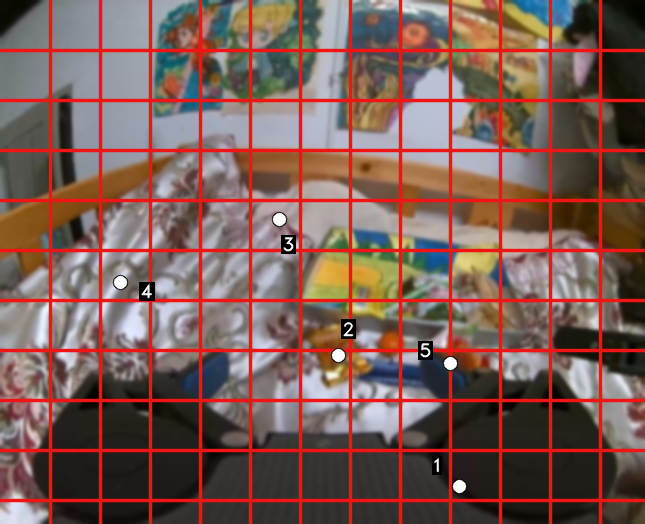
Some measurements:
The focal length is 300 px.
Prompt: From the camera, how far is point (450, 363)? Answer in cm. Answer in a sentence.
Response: The camera sees point (450, 363) at a depth of 11.4 centimeters.

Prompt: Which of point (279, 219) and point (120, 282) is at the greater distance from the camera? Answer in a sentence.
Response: Depth comparison of point (279, 219) and point (120, 282): the farther is point (279, 219).

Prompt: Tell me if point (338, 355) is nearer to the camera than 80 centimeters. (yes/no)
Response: Yes

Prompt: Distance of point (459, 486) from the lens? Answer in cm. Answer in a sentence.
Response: Seen from the camera, point (459, 486) lies at a depth of 4.2 centimeters.

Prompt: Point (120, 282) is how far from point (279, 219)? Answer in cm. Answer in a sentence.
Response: Measured point to point, point (279, 219) and point (120, 282) are 31.1 centimeters apart.

